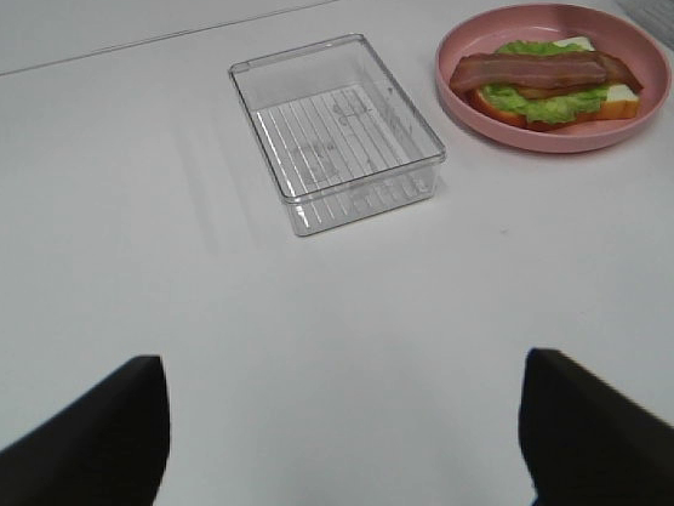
how much farther is the surface at (359, 7) compared to the surface at (543, 421)
a: 58.2 centimeters b: 40.3 centimeters
Answer:
a
Estimate how far from the lens the surface at (68, 164) is.
a: 36.1 centimeters b: 82.4 centimeters c: 23.9 centimeters d: 54.5 centimeters
Answer:
d
So how far away from us is the surface at (205, 81) in this picture?
a: 61.6 centimeters b: 37.6 centimeters
Answer:
a
Give the depth of the surface at (178, 345) relative to the camera.
a: 72.7 centimeters b: 41.8 centimeters
Answer:
b
How far is the surface at (234, 340) located from the surface at (205, 81)?
a: 15.4 centimeters b: 7.5 centimeters c: 31.6 centimeters
Answer:
c
So how far away from us is the surface at (332, 340) in this picture?
a: 28.4 centimeters b: 19.5 centimeters c: 41.3 centimeters d: 60.1 centimeters
Answer:
c
What's the depth to the surface at (234, 340)?
a: 41.7 centimeters b: 61.8 centimeters c: 19.1 centimeters d: 28.2 centimeters
Answer:
a
